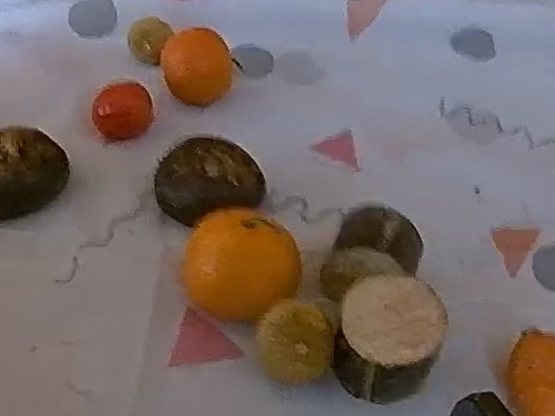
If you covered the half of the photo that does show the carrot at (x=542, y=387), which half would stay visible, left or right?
Left.
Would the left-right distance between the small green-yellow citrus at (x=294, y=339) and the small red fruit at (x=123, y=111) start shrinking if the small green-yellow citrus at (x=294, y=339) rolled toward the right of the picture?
No.
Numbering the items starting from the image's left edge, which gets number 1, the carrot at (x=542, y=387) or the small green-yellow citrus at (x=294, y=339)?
The small green-yellow citrus.
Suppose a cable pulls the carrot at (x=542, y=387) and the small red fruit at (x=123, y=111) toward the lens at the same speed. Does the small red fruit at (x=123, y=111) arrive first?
No.
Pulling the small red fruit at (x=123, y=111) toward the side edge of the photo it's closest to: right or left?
Left.
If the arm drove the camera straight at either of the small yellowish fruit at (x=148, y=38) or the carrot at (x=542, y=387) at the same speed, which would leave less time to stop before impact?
The carrot.
